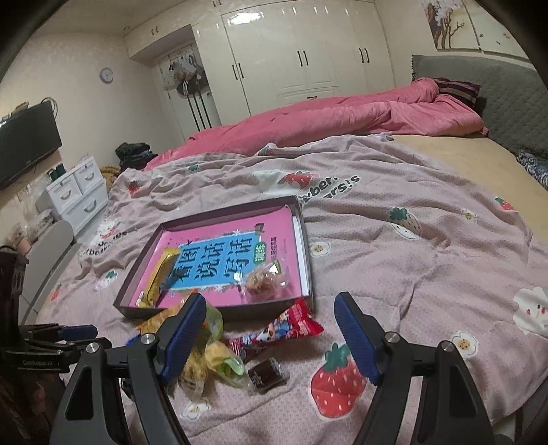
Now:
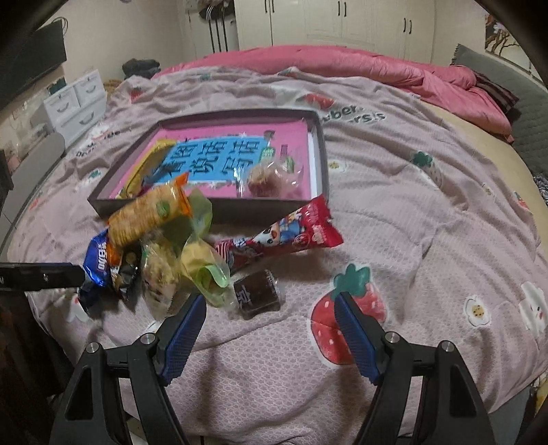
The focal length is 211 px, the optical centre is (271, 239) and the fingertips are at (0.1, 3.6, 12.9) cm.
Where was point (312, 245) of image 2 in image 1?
[301, 336]
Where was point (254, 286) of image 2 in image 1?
[263, 371]
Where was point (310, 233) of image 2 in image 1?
[297, 329]
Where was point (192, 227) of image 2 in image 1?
[210, 330]
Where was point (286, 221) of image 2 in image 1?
[278, 322]
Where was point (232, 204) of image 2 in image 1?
[237, 309]
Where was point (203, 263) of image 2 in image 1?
[223, 359]
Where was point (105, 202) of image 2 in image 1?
[131, 309]
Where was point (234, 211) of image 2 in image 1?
[239, 313]
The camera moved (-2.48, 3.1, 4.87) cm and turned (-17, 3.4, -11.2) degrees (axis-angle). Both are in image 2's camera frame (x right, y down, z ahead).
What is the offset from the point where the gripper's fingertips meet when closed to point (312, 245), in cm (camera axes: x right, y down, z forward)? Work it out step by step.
Same point in image 1: (301, 336)
Lens distortion: small
With the camera's turn undone = (301, 336) rotated by (17, -3.4, 11.2) degrees = (274, 270)
Parallax in x = 274 - 312 = -38 px
Pixels from centre = 274 - 271 = 3 px
Depth = (focal length * move right - pixels from centre * move ahead) / parallax = (211 * (-2.48) - 3 * 4.87) / (-38) = (-523.28 - 14.61) / (-38) = -537.89 / (-38) = 14.2 cm
Right of the camera = (x - centre x) * depth / focal length = (312 - 271) * 14.2 / 211 = 2.8 cm
Down from the camera = (y - centre y) * depth / focal length = (245 - 239) * 14.2 / 211 = 0.4 cm
Offset = (right, down, depth) - fingertips = (2.8, 0.4, 14.2) - (0.1, 3.6, 12.9) = (2.7, -3.2, 1.3) cm
If I closed now, would that point be between the fingertips? no
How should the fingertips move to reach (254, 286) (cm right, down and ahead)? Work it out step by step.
Same point in image 1: (263, 371)
Lens distortion: too large to triangulate
Depth by eye ~ 14.2 cm
Right of the camera = (x - centre x) * depth / focal length = (254 - 271) * 14.2 / 211 = -1.1 cm
Down from the camera = (y - centre y) * depth / focal length = (286 - 239) * 14.2 / 211 = 3.2 cm
Offset = (right, down, depth) - fingertips = (-1.1, 3.2, 14.2) - (0.1, 3.6, 12.9) = (-1.2, -0.4, 1.3) cm
If I closed now, would that point be between the fingertips? maybe
